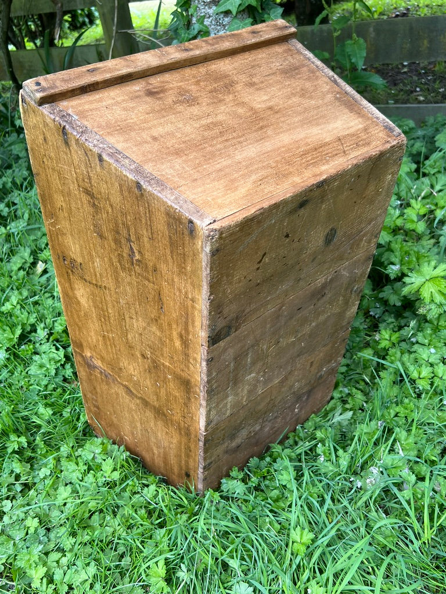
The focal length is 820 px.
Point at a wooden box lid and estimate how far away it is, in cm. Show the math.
Position in the image: (226, 115)
Opposite edges: (24, 91), (401, 136)
Apparent size = sqrt((401 - 24)^2 + (136 - 91)^2) = 380 px
True size ≈ 56.8 cm
Distance = focal length * true size / apparent size = 820 * 56.8 / 380 = 122.6 cm
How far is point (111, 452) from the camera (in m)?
1.54
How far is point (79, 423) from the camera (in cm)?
164.4
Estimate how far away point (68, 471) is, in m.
1.51
